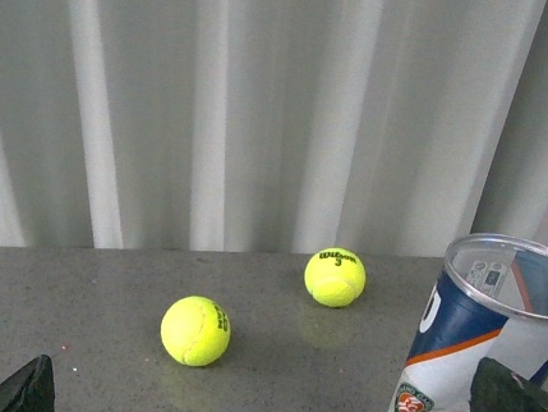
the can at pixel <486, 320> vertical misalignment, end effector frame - down by 3.1 in
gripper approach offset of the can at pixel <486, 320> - 5.0 in
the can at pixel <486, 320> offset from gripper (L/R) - right by 5.0 in
